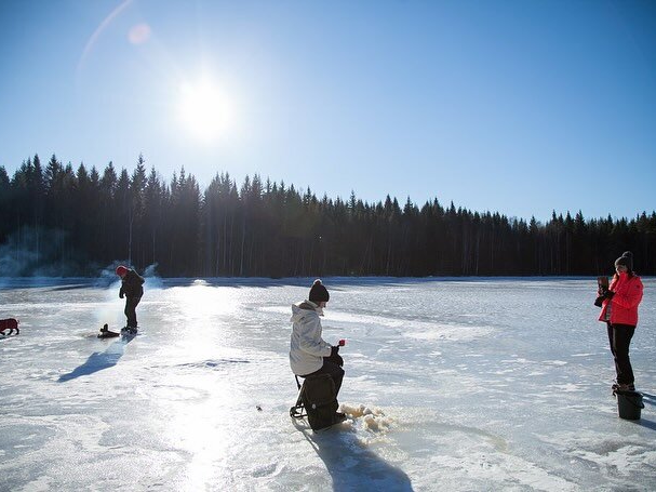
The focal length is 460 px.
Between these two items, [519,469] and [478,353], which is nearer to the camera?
[519,469]

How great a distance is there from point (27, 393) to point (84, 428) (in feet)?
7.02

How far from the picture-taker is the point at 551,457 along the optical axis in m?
4.33

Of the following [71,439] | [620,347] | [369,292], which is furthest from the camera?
[369,292]

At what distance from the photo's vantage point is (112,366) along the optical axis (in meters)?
8.43

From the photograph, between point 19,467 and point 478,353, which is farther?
point 478,353

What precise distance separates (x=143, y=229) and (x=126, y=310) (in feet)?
170

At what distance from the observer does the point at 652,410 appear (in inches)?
229

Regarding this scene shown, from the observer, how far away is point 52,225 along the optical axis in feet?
187

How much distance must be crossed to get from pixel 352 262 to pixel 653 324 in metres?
63.7

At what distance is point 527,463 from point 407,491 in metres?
1.33

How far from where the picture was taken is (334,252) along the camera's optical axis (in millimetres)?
74435

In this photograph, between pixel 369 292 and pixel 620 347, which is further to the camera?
pixel 369 292

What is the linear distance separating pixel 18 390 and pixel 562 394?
25.8 ft

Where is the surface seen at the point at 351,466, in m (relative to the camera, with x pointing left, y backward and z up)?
(-0.22, -4.19, -2.02)

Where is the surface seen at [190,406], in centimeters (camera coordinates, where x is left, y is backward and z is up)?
(180, -599, -209)

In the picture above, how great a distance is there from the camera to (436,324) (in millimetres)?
14336

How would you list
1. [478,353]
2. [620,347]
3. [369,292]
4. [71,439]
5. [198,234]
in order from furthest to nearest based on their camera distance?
[198,234]
[369,292]
[478,353]
[620,347]
[71,439]

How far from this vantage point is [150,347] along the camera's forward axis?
10.4m

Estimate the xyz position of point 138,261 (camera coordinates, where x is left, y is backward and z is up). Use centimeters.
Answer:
(2452, -5934, -197)

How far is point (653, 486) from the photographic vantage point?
376 cm

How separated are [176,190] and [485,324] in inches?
2393

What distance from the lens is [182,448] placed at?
458 centimetres
